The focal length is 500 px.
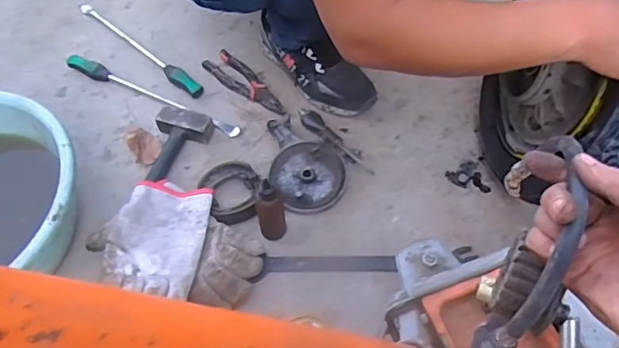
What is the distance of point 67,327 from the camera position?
6.28 inches

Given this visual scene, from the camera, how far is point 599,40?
1.687 ft

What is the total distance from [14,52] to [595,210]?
3.328 ft

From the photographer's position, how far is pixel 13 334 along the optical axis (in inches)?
5.69

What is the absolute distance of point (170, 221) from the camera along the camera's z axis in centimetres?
73.7

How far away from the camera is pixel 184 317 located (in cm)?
20.8

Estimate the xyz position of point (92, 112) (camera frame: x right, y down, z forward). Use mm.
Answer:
(-383, -109, 889)

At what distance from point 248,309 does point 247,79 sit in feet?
1.369

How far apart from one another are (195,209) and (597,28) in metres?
0.554

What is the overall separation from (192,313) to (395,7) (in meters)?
0.437

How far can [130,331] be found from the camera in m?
0.180

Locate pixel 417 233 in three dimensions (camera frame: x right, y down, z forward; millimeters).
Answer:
(163, 89, 759)

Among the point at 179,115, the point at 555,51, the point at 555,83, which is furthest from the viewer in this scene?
the point at 179,115

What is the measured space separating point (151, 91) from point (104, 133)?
109mm

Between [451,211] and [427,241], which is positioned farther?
[451,211]

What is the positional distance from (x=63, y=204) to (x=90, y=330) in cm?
54.0

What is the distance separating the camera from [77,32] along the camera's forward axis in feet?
3.240

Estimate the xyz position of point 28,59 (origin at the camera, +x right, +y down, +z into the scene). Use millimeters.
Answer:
(-533, -216, 954)

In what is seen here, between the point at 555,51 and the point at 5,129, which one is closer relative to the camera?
the point at 555,51

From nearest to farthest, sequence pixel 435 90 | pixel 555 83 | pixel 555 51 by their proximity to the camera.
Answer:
pixel 555 51 → pixel 555 83 → pixel 435 90

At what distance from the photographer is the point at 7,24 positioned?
3.243 feet

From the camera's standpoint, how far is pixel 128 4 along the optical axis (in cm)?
101.9

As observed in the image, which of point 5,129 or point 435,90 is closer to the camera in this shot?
point 5,129
